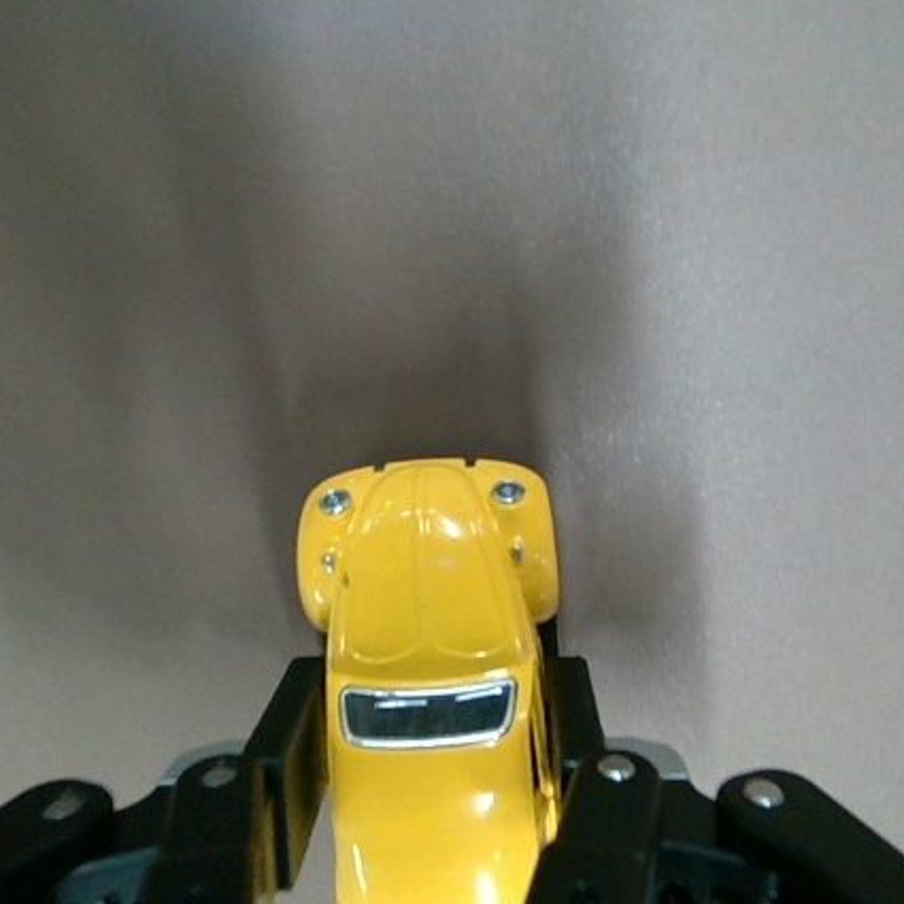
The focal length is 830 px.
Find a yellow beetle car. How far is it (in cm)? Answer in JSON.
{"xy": [426, 558], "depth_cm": 14.1}
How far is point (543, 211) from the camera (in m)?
0.154
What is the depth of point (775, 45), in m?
0.151
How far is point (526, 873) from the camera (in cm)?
13.1
